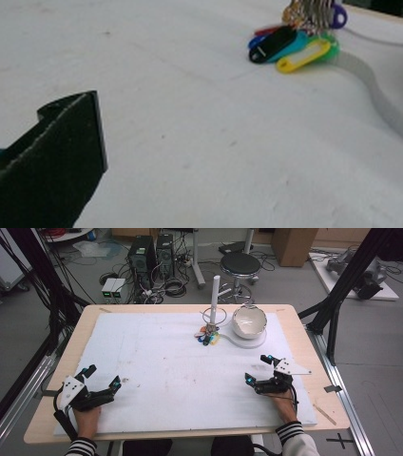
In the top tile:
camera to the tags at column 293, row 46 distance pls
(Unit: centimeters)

29.2 cm

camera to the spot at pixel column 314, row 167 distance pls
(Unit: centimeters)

19.6 cm

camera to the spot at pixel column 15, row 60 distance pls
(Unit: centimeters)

32.9 cm

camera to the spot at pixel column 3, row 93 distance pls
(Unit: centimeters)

27.9 cm

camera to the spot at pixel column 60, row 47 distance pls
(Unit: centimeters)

34.8 cm

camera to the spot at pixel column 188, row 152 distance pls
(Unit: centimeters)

21.2 cm

